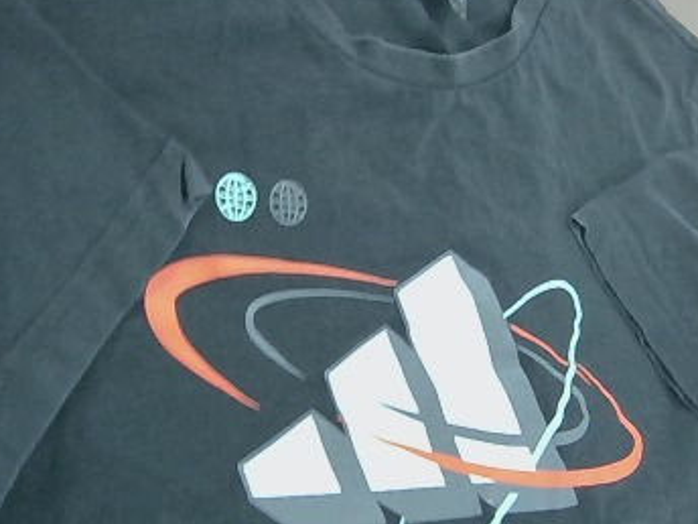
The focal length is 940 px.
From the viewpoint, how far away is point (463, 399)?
1.339ft

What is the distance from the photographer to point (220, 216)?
35.8cm

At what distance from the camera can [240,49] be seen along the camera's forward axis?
37.7cm

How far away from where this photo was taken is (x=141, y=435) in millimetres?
323

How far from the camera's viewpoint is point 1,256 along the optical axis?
309mm

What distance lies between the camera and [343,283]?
384mm

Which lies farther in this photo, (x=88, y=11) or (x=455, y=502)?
(x=455, y=502)

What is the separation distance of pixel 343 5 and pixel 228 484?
0.689 feet

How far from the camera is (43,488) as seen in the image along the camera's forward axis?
0.995 ft

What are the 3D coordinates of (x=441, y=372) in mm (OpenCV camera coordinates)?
(40, 47, 403)

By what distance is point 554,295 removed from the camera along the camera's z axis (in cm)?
45.1

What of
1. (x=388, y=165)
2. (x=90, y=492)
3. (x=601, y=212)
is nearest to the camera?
(x=90, y=492)

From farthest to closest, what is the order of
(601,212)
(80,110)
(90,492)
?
(601,212)
(80,110)
(90,492)

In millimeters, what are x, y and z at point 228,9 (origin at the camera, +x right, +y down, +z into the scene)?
(-48, -101, 377)

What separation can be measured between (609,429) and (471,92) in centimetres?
17.5

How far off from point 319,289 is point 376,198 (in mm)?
51

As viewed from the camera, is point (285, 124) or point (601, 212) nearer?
point (285, 124)

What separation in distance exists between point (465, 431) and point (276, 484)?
96 mm

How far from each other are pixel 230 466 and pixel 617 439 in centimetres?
20.9

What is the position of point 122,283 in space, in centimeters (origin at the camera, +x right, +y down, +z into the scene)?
(-7.9, 0.7, 32.9)

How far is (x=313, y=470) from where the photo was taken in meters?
0.358

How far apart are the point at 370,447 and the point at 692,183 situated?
25.0 cm
